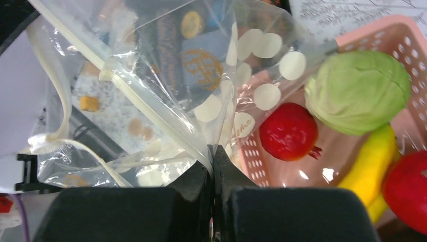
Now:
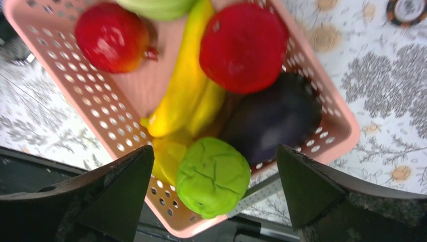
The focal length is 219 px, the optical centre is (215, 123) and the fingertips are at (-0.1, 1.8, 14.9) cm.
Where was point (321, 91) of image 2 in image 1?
out of view
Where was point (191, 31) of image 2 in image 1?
[374, 154]
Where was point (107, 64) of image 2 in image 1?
[281, 153]
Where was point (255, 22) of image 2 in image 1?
out of view
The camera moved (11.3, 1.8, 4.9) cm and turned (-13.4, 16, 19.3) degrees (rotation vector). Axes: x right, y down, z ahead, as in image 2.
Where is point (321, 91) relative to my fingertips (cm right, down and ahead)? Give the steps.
Match in image 1: out of view, so can't triangulate
Depth ≈ 18.8 cm
Right of the camera = (x − centre x) × depth / focal length = (321 − 215) × 18.8 / 219 = 9.1 cm
Down from the camera = (y − centre y) × depth / focal length = (91 − 123) × 18.8 / 219 = -2.7 cm
Offset = (right, down, depth) − fingertips = (9.1, -2.7, 18.8) − (-0.1, 1.8, 14.9) = (9.2, -4.5, 3.9) cm
Is that point where the fingertips would close? no
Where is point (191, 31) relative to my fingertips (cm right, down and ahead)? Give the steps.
Match in image 1: (374, 154)
Lens distortion: small
Corrected for the turn = (374, 154) rotated by (13.4, -16, -19.3) degrees = (290, 64)
Disparity in x = 290 − 191 = 99 px
Pixels from centre = 290 − 215 = 75 px
Depth = (focal length × move right − pixels from centre × move ahead) / disparity = (219 × 11.3 − 75 × 4.9) / 99 = (2474.7 − 367.5) / 99 = 2107.2 / 99 = 21.3 cm
Right of the camera = (x − centre x) × depth / focal length = (191 − 215) × 21.3 / 219 = -2.3 cm
Down from the camera = (y − centre y) × depth / focal length = (31 − 123) × 21.3 / 219 = -8.9 cm
Offset = (right, down, depth) − fingertips = (-2.3, -8.9, 21.3) − (-0.1, 1.8, 14.9) = (-2.2, -10.7, 6.4) cm
Is that point where the fingertips would close? no
